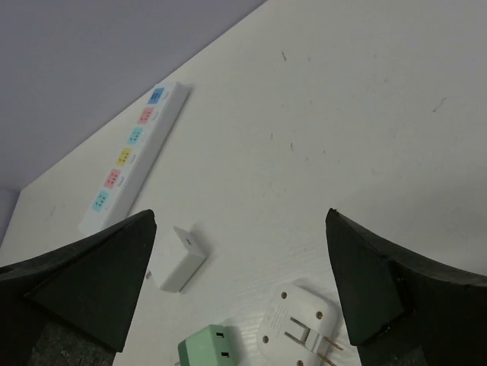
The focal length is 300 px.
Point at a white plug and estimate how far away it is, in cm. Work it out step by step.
Pixel: (176, 257)
Opposite edges: (154, 279), (190, 234)
Span in the image = sqrt((190 - 154)^2 + (279 - 234)^2) = 58 px
Physical span ≈ 6.4 cm
Distance from the camera = focal length * physical span / span in the image = 300 * 6.4 / 58 = 33.1 cm
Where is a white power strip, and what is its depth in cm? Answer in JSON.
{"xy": [110, 205], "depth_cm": 46.5}
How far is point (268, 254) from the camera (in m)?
0.300
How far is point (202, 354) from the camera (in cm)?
26.7
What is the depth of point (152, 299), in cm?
36.5
